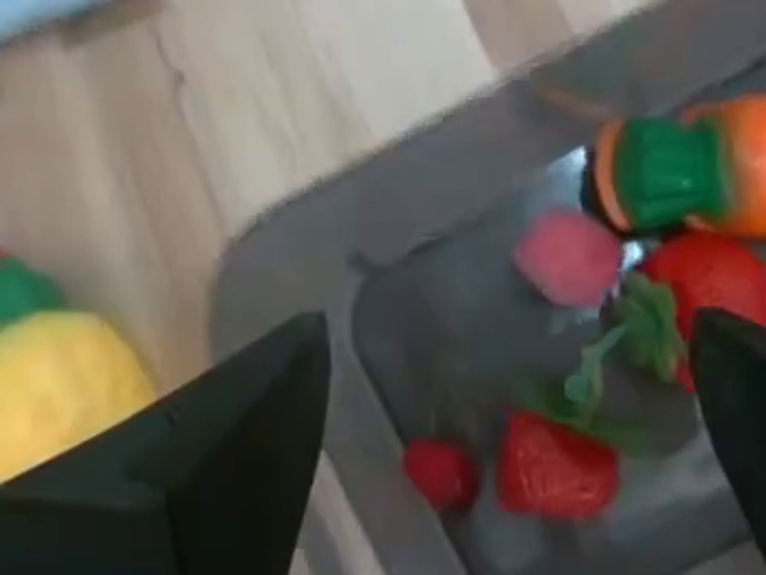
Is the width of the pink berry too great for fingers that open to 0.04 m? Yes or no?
no
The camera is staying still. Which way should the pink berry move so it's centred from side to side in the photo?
left
